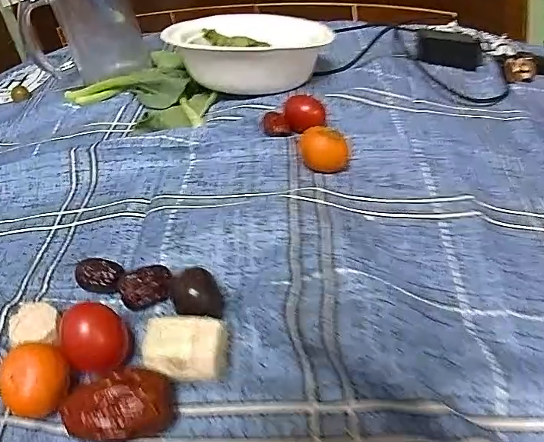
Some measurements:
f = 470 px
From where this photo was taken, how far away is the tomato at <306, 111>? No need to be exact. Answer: The range from the camera to the tomato at <306, 111> is 34cm.
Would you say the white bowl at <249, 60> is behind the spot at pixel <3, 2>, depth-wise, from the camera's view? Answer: No.
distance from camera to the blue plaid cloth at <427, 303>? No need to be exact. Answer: Measured from the camera, the blue plaid cloth at <427, 303> is 21cm away.
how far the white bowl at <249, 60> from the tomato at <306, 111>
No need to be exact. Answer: The tomato at <306, 111> lies at a distance from the white bowl at <249, 60> of about 7cm.
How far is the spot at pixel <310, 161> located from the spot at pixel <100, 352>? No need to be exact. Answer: The spot at pixel <310, 161> and the spot at pixel <100, 352> are 18cm apart.
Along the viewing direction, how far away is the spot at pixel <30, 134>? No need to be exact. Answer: The spot at pixel <30, 134> sits 42cm from the camera.
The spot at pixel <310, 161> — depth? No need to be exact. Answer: The spot at pixel <310, 161> appears at a camera distance of 30cm.
